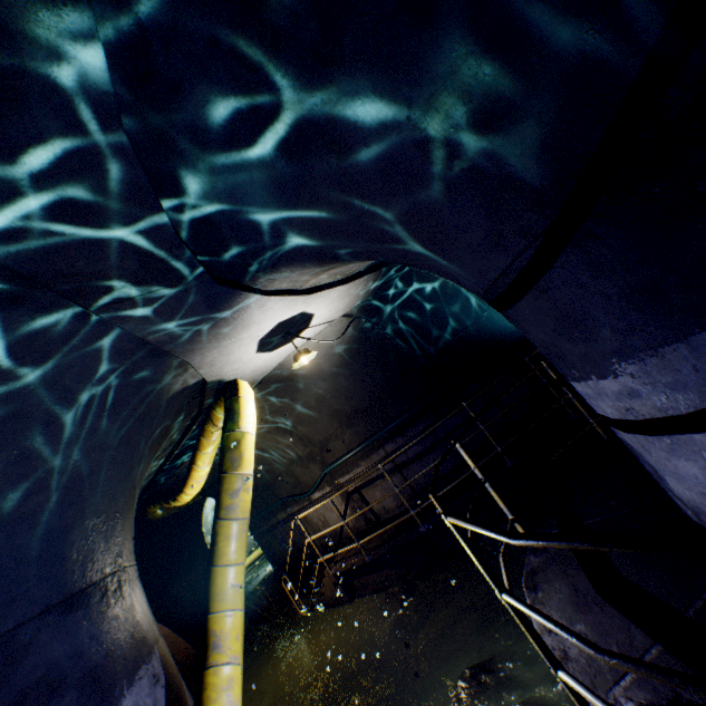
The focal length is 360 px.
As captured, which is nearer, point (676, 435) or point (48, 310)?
point (676, 435)

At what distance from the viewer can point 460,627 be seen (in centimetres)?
484

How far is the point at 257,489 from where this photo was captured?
10.6m

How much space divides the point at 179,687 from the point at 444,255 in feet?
17.3

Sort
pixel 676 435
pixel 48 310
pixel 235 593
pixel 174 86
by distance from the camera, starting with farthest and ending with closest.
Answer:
pixel 235 593
pixel 48 310
pixel 676 435
pixel 174 86

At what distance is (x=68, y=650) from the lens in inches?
110

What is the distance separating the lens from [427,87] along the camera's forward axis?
5.80 ft

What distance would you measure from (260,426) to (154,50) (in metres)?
7.72

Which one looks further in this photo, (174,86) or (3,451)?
(3,451)

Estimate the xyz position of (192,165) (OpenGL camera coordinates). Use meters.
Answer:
(-0.96, 1.12, -2.13)

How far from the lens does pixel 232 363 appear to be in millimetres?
5096

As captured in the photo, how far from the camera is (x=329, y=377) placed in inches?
295

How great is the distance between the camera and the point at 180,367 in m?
4.40

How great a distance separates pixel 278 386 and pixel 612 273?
6.26 metres

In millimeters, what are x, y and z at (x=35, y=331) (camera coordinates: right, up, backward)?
(-2186, 145, -2446)

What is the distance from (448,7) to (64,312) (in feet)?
9.63

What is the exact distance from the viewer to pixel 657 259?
1.79 m

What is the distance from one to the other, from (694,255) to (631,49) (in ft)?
3.12

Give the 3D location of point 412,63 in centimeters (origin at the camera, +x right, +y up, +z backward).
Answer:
(28, 137, -170)

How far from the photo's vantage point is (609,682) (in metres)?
2.00

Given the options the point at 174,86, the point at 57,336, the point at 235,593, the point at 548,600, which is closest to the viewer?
the point at 174,86

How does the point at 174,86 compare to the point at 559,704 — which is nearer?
the point at 174,86

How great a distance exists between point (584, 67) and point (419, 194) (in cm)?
95
